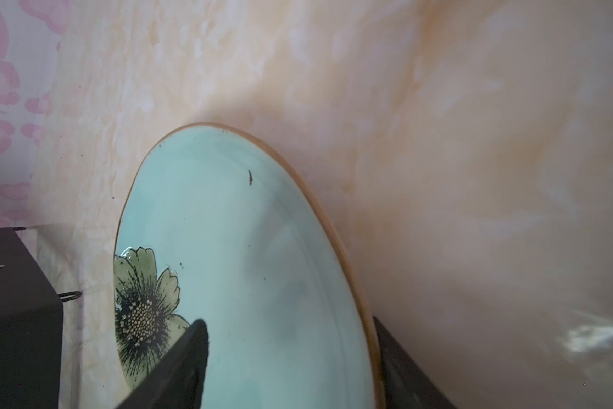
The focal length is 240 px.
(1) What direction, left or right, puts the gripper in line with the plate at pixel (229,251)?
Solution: Left.
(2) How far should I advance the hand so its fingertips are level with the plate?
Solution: 4.1 centimetres.
